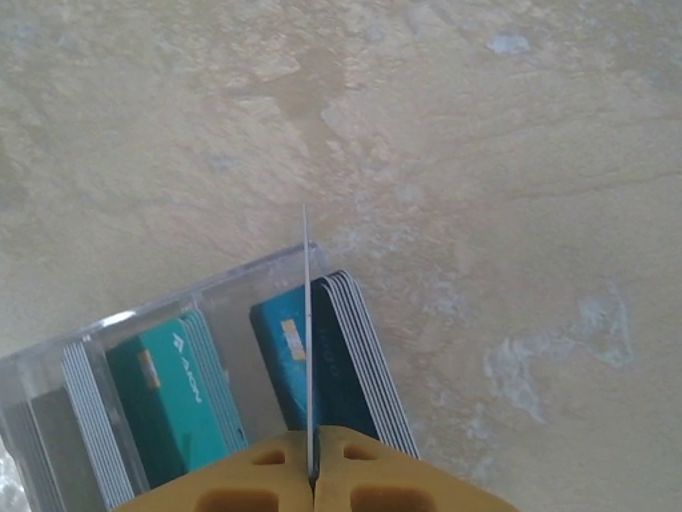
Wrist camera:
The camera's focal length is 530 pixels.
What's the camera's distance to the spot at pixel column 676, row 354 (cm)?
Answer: about 19.9 cm
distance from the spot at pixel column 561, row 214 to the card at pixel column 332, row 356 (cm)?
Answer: about 12.0 cm
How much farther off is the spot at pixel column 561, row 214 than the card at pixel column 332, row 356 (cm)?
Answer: about 7.5 cm
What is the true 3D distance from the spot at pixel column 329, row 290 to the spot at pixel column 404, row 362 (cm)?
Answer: about 7.7 cm
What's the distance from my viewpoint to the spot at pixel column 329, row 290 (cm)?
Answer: about 12.7 cm
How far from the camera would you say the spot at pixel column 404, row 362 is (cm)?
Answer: about 19.3 cm
